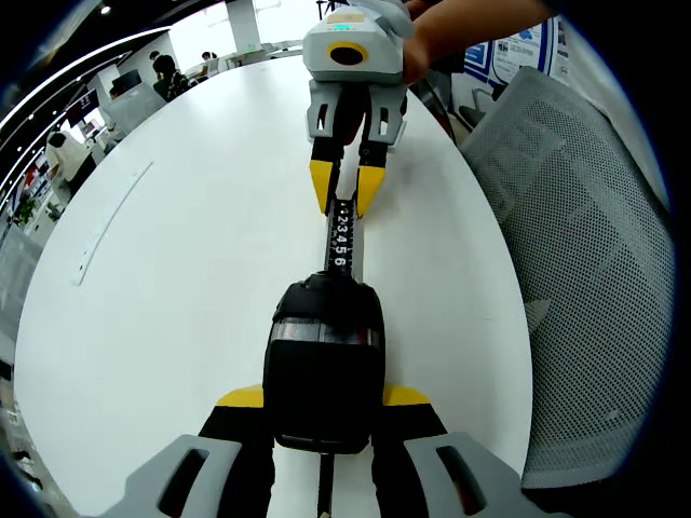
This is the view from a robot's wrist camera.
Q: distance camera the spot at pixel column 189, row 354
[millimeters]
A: 154
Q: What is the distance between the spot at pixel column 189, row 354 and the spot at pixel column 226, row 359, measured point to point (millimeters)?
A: 37
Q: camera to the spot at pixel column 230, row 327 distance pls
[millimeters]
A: 164
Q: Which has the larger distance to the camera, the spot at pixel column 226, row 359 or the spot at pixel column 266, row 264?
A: spot at pixel column 266, row 264
